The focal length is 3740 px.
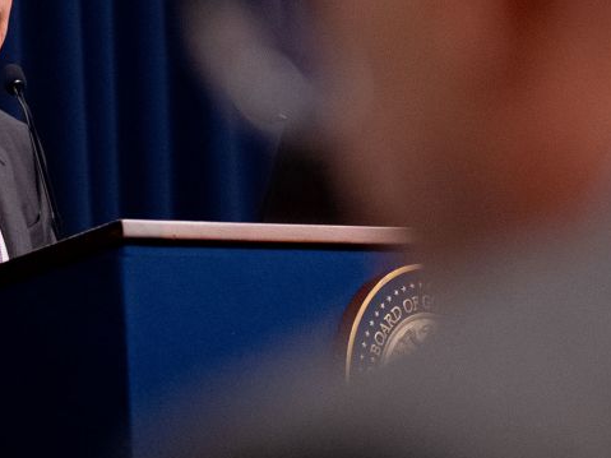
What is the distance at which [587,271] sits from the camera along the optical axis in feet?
2.88

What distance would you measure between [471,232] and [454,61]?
0.05m

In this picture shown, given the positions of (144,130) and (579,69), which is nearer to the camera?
(579,69)

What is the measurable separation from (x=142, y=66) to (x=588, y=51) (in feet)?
35.2

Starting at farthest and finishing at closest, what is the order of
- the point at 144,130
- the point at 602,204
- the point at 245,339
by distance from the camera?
the point at 144,130 → the point at 245,339 → the point at 602,204

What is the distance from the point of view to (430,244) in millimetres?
1093

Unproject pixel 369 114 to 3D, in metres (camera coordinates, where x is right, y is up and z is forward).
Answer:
(0.02, 0.03, 1.14)

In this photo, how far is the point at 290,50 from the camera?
1.40 m

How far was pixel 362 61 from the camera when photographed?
3.69 feet

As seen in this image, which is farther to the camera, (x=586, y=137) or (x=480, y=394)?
(x=586, y=137)

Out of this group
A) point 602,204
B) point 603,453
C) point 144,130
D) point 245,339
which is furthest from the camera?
point 144,130

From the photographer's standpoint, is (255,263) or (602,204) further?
(255,263)

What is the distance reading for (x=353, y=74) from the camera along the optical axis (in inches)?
44.8

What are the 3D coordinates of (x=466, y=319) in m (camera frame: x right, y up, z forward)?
(0.04, -0.02, 0.87)

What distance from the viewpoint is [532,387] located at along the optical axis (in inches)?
31.3

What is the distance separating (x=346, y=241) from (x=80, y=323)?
1.52ft

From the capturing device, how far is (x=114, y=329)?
4003mm

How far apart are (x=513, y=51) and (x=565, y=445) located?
0.86 feet

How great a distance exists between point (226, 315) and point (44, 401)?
23cm

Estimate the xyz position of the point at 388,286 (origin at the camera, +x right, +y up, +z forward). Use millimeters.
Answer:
(98, -68, 4411)

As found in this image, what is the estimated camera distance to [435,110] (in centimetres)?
107

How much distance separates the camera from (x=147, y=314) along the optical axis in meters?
4.04

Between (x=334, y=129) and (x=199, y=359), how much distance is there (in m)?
2.92
